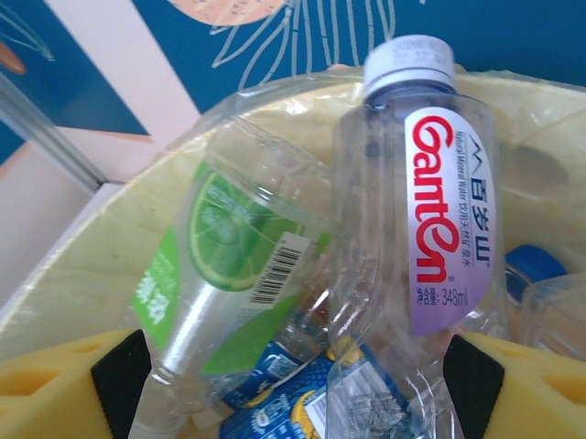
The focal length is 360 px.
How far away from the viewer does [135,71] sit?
0.41m

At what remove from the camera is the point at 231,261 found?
0.431 feet

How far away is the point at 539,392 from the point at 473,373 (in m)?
0.02

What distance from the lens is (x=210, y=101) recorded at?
0.40m

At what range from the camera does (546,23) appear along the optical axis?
0.21 meters

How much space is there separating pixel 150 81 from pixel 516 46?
0.36 m

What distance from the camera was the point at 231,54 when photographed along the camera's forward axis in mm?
327

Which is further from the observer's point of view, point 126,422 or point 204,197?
point 204,197

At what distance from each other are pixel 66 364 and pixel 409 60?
0.419 ft

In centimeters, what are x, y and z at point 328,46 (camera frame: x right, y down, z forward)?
(2.9, -13.6, 28.0)

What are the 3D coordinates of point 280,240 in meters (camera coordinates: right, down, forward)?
(-0.004, 0.008, 0.134)

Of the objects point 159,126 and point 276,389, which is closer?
point 276,389

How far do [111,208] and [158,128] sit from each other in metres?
0.36

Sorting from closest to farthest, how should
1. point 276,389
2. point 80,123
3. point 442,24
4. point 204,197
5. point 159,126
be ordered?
point 204,197 → point 276,389 → point 442,24 → point 159,126 → point 80,123

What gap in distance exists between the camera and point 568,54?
217mm

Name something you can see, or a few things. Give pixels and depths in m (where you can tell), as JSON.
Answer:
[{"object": "bin", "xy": [92, 265], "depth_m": 0.154}, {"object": "green-labelled bottle", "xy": [229, 274], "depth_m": 0.132}, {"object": "red-lettered bottle", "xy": [430, 229]}, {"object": "blue-labelled bottle", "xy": [284, 412], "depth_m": 0.151}, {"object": "blue cap", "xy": [536, 265]}]

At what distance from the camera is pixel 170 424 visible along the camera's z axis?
165mm

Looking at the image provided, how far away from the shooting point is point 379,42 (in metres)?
0.26
